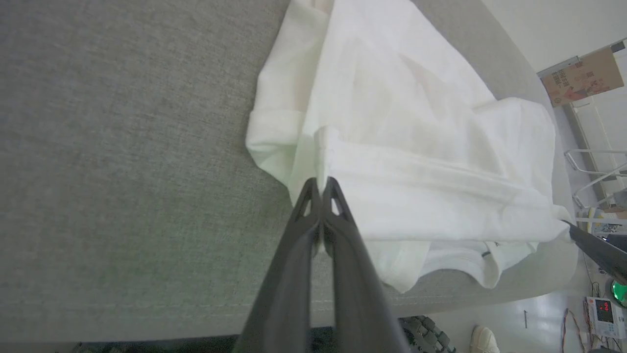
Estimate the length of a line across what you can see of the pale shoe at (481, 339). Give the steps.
Actual span ≈ 9.8 cm
Endpoints: (470, 339), (495, 339)
Span in pixels = 495 - 470 = 25 px
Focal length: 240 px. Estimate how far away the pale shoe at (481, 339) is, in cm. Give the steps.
Distance from the camera = focal length × actual span / span in pixels = 240 × 9.8 / 25 = 94.1 cm
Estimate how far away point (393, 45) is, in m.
0.200
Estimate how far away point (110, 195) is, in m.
0.105
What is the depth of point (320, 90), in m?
0.153
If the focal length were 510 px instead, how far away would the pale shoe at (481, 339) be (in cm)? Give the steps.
Distance from the camera = focal length × actual span / span in pixels = 510 × 9.8 / 25 = 199.9 cm
